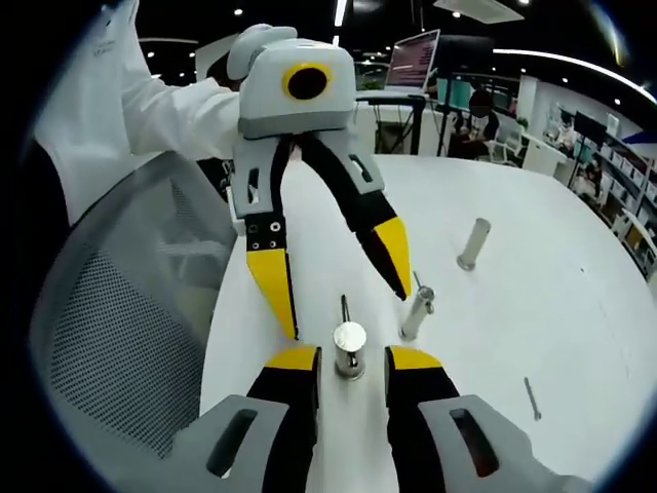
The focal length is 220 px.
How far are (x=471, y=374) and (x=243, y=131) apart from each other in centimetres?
25.9

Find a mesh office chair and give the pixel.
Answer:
[123, 339]

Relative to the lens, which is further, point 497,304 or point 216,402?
point 497,304

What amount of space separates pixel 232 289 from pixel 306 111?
200 mm

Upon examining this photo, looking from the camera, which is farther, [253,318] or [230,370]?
[253,318]

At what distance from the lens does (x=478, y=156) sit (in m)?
1.819

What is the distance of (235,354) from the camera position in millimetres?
167

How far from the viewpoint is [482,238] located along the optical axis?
207 mm

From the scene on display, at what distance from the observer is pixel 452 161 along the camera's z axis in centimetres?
52.7

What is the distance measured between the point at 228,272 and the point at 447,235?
11.74 inches

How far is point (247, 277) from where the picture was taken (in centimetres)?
23.8

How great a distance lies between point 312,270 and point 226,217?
171 mm

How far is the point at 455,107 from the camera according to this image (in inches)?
51.79

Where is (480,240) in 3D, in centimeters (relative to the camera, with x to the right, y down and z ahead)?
(15.6, -1.2, 20.8)

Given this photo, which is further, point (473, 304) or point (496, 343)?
point (473, 304)

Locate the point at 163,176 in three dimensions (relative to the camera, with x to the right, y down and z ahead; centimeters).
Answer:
(-23.6, -10.0, 20.3)

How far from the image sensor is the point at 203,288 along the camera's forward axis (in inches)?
9.35

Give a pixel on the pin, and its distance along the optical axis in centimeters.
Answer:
[349, 349], 11.3 centimeters

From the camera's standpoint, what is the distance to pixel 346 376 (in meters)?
0.154
